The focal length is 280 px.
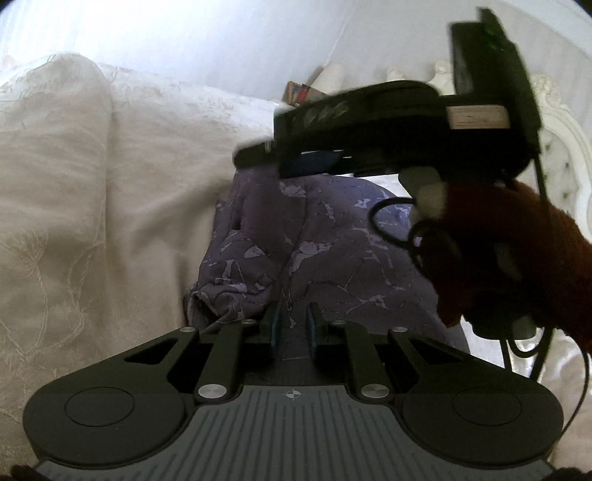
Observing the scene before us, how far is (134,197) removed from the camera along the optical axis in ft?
0.680

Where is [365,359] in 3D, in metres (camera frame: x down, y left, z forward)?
(0.032, -0.021, 0.074)

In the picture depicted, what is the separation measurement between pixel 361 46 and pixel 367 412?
6.523 ft

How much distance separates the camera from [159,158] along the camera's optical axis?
0.272 m

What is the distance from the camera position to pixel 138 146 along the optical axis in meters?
0.268

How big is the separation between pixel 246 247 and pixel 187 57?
1.321 m

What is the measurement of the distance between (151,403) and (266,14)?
165.1 cm

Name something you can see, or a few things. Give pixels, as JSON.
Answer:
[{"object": "dark red sleeve", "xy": [518, 251]}]

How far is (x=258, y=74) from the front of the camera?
1.343 m

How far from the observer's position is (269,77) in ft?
4.621

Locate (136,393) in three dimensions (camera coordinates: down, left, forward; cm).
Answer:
(3.6, 3.9, 5.3)

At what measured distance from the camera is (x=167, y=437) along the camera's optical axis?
0.042m

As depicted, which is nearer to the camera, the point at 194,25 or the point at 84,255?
the point at 84,255

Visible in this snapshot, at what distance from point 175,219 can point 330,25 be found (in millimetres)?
1879

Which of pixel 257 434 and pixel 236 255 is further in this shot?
pixel 236 255

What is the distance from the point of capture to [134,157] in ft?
0.814

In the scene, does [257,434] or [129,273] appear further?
[129,273]

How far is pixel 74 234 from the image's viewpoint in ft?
0.401
